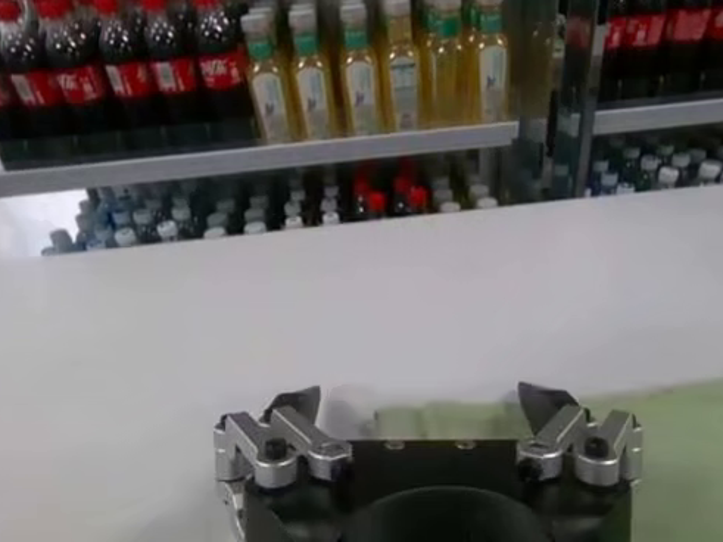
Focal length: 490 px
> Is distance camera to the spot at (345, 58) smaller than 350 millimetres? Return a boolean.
False
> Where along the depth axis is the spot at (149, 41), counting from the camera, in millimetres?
~744 millimetres
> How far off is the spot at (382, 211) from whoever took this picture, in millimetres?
~890 millimetres
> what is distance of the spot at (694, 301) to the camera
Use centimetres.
~25.8 centimetres
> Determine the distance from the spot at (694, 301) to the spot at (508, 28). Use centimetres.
~64.8 centimetres
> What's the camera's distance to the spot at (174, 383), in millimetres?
~248 millimetres
